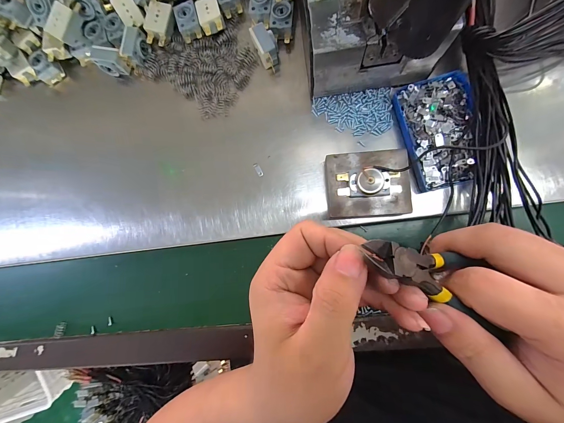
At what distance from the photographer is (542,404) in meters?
0.12

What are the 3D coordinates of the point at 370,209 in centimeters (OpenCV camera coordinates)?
(8.7, -0.2, 24.9)

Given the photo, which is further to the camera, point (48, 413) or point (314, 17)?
point (48, 413)

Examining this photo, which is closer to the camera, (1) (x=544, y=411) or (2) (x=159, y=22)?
(1) (x=544, y=411)

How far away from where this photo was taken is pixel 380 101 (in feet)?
0.92

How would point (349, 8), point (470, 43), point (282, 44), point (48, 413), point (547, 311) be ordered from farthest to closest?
1. point (48, 413)
2. point (282, 44)
3. point (470, 43)
4. point (349, 8)
5. point (547, 311)

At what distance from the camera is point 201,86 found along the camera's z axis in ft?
1.00

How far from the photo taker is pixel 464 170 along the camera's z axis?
0.25 metres

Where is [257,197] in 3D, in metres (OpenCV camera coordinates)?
(-0.028, -0.016, 0.291)

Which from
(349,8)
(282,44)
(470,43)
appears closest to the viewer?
(349,8)

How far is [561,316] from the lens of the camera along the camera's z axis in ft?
0.35

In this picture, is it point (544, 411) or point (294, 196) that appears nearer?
point (544, 411)

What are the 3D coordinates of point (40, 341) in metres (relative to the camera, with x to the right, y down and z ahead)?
(-0.326, 0.175, 0.342)

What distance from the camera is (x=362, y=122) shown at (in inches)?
11.00

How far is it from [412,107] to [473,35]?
78 mm

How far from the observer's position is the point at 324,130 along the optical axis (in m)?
0.28

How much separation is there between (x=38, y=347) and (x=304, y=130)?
0.44 m

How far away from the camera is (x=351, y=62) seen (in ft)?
0.76

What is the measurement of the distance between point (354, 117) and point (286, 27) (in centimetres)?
13.1

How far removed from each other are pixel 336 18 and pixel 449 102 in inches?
5.52

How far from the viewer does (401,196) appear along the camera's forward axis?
245mm

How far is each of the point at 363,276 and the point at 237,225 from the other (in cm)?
18.9

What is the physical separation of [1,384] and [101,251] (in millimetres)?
1307
